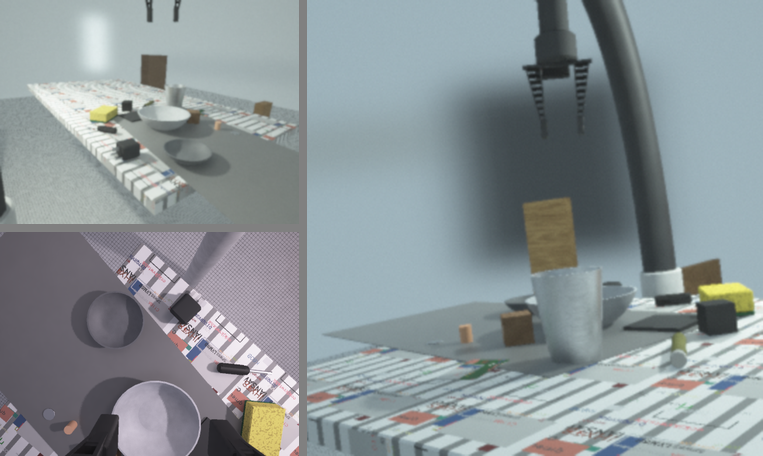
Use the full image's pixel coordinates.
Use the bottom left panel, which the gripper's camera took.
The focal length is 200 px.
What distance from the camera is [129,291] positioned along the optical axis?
0.40m

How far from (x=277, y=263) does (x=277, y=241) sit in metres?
0.12

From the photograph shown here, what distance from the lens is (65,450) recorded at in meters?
0.43

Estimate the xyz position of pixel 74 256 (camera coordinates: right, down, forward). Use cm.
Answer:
(-14.8, -17.2, 39.6)

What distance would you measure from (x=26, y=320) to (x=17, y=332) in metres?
0.03

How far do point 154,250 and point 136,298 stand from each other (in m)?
0.92

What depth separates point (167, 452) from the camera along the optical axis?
39.1cm

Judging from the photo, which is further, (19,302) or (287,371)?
(287,371)

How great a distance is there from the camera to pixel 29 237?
396 millimetres

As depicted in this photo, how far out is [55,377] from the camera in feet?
1.36

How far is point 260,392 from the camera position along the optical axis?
404 mm

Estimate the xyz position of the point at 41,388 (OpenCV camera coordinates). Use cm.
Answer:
(-22.6, 9.3, 41.8)

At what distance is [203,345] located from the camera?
0.40 m

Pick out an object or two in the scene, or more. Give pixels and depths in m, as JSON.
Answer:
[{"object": "bowl", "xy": [157, 420], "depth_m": 0.410}, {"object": "screwdriver", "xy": [238, 369], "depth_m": 0.383}, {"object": "cap", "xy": [70, 427], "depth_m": 0.397}, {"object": "charger", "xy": [186, 308], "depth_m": 0.363}, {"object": "sponge", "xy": [263, 426], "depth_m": 0.373}, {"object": "coin", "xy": [49, 414], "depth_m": 0.420}]

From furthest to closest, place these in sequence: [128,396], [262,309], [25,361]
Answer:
1. [262,309]
2. [25,361]
3. [128,396]

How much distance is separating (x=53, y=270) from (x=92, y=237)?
946 millimetres

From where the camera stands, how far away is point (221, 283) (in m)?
1.19

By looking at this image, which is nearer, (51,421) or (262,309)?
(51,421)
